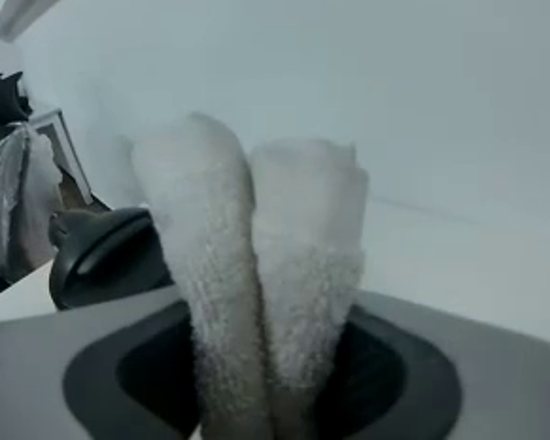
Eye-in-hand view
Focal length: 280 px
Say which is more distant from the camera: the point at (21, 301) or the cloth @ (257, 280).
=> point at (21, 301)
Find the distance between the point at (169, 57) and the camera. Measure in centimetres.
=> 59.0
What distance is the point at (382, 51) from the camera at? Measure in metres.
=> 0.334
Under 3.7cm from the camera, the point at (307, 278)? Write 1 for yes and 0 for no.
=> 0
